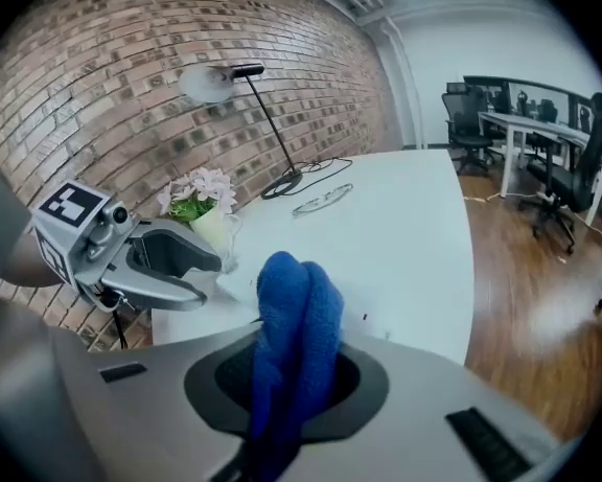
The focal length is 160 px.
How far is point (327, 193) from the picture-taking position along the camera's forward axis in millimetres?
349

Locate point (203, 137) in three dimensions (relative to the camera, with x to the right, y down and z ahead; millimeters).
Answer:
(-314, -340, 404)

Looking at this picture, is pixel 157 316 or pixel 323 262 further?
pixel 157 316

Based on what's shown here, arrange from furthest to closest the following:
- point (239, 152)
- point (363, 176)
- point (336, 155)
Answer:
point (336, 155) → point (239, 152) → point (363, 176)

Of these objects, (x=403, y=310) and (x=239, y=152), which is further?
(x=239, y=152)

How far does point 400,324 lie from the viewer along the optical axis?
0.372ft

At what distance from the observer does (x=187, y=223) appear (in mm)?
418

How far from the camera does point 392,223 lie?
8.36 inches

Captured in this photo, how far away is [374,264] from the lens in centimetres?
17.3

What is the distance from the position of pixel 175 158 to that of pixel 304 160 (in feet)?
1.93

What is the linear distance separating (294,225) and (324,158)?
2.458 ft

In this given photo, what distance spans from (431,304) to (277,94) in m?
0.88

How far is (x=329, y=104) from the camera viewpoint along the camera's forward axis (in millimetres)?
840

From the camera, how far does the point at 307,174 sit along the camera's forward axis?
580mm

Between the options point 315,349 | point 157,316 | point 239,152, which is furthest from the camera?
point 239,152

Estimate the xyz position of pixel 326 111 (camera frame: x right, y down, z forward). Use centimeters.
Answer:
(17.2, -81.7, 82.7)

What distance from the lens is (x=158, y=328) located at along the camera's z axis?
7.82 inches

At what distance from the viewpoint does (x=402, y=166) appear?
351mm

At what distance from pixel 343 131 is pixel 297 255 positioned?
1158 millimetres

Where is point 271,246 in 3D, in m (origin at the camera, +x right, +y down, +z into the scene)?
(-0.054, 0.009, 0.279)

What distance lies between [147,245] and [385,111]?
2828 millimetres

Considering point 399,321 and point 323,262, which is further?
point 323,262

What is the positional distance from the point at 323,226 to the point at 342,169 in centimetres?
31.1
